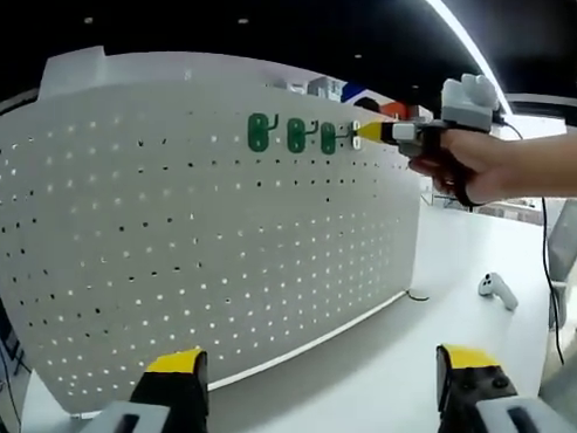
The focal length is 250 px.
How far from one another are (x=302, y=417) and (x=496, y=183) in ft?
1.115

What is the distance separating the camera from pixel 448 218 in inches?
53.74

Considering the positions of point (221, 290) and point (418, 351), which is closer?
point (221, 290)

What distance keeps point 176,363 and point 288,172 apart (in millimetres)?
245

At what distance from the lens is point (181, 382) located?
0.073 m

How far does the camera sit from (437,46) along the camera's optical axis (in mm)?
2403

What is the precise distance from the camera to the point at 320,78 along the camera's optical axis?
2794mm

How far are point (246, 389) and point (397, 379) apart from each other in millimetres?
209

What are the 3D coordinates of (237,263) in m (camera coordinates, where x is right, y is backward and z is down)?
(-0.060, -0.276, 0.053)

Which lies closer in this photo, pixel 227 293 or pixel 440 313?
pixel 227 293

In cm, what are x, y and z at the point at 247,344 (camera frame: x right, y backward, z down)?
(-5.9, -29.5, 16.8)

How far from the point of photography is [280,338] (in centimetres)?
32.5

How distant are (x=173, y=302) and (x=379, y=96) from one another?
15.340 ft

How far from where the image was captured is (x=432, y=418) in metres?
0.181

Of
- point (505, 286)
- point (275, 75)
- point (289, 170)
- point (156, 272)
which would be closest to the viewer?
point (156, 272)

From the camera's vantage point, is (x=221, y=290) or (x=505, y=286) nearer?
(x=221, y=290)

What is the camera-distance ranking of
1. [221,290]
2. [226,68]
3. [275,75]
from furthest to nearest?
[275,75] → [226,68] → [221,290]

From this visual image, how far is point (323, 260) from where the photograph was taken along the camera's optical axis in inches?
13.70

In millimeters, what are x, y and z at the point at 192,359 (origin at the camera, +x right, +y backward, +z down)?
(-45, -91, 62)

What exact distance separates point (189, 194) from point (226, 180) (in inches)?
1.69

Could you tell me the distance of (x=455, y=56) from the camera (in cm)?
252.1

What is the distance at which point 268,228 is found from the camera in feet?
0.963

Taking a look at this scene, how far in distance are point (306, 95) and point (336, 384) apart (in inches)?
15.11
